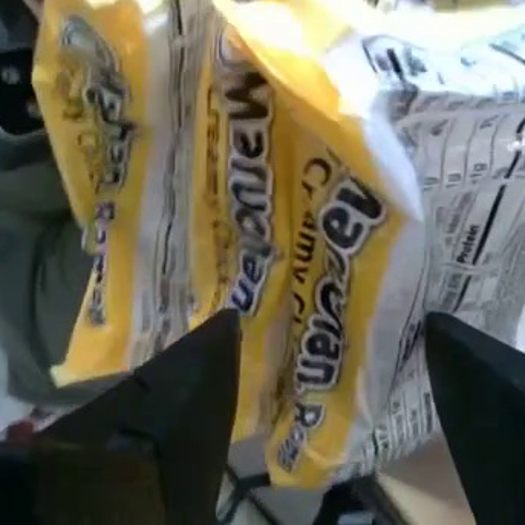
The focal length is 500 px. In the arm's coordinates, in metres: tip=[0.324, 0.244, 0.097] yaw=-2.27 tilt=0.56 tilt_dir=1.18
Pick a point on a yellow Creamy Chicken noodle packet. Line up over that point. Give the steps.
Yellow Creamy Chicken noodle packet: pixel (121, 28)
Going straight down, the gripper lands at: (334, 334)
Gap right in the image: about -0.051 m
Gap up in the image: about 0.059 m
Image right, in the arm's axes = (cos(yaw), sin(yaw)) = (cos(-2.27), sin(-2.27)) = (-0.644, -0.765)
Image up, in the arm's axes = (-sin(yaw), cos(yaw)) = (0.765, -0.644)
Move = gap right * image right + gap up * image up = -0.051 * (-0.644, -0.765) + 0.059 * (0.765, -0.644) = (0.078, 0.001) m
Goal = tip + move = (0.324, 0.244) + (0.078, 0.001) = (0.402, 0.245) m
Length of the move = sqrt(0.078^2 + 0.001^2) = 0.078 m
Lined up before moving (within 0.02 m)? 0.078 >= 0.02, so no
